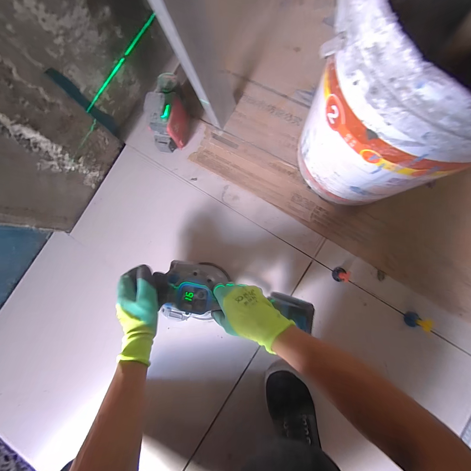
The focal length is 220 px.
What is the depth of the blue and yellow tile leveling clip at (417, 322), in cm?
47.6
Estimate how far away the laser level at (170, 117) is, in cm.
52.0
